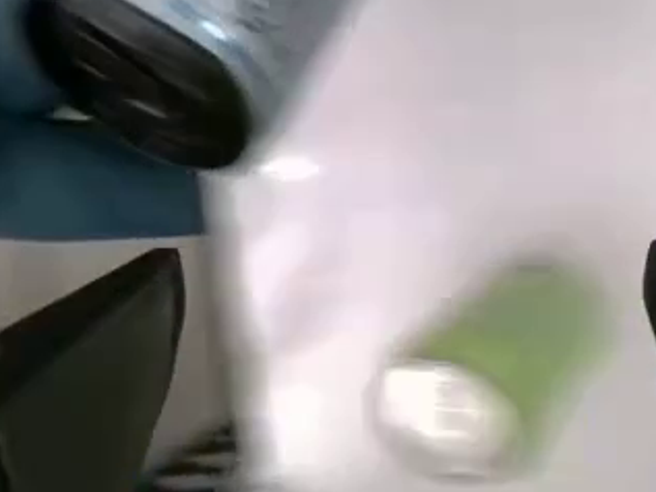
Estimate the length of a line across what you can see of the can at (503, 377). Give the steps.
True size ≈ 11.2 cm
Edges: (400, 456), (597, 307)
Apparent size = sqrt((597 - 400)^2 + (456 - 307)^2) = 247 px
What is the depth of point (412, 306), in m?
0.42
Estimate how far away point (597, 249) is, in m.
0.35
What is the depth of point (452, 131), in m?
0.38
